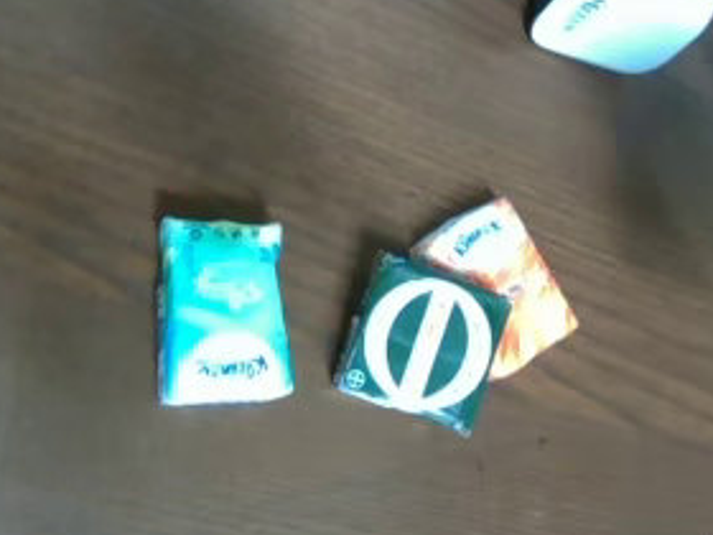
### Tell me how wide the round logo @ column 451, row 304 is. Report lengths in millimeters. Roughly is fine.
55

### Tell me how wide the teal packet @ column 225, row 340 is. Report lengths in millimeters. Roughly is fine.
49

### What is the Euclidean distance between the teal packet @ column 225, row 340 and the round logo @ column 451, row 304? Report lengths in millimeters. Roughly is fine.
101

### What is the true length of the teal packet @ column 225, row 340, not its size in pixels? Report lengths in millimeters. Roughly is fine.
72

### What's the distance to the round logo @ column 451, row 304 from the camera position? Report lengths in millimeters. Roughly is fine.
360

